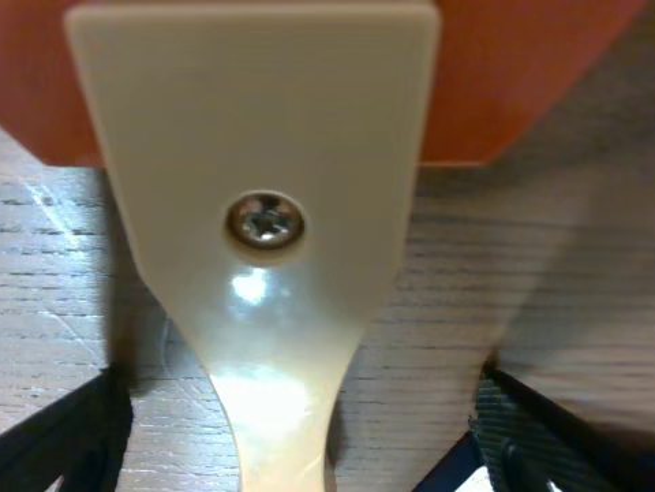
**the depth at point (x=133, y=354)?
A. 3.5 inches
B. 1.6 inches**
A

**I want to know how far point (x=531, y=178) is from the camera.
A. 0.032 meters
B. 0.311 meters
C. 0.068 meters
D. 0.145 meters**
C

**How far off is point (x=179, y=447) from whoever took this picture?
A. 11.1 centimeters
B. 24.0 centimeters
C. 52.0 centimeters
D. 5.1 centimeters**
A

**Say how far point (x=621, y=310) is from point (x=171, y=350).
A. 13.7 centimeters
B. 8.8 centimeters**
B

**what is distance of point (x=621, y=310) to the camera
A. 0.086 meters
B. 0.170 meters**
A

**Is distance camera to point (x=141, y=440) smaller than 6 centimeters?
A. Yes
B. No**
B

